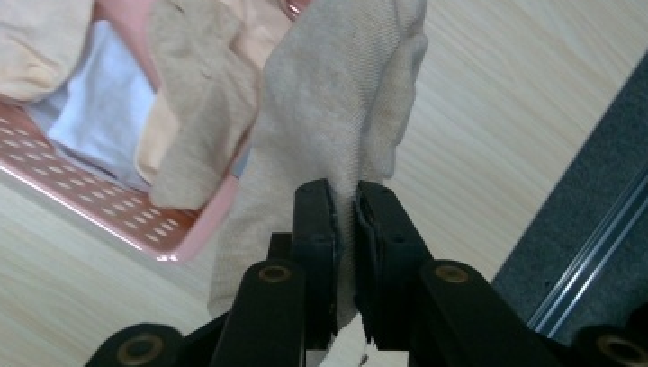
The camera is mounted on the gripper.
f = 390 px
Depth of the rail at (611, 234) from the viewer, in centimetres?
About 111.7 cm
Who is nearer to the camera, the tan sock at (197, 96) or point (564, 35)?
The tan sock at (197, 96)
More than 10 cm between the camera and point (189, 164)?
Yes
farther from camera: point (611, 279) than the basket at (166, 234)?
Yes
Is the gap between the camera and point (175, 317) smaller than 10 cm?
No
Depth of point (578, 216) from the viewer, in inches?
About 43.3 in
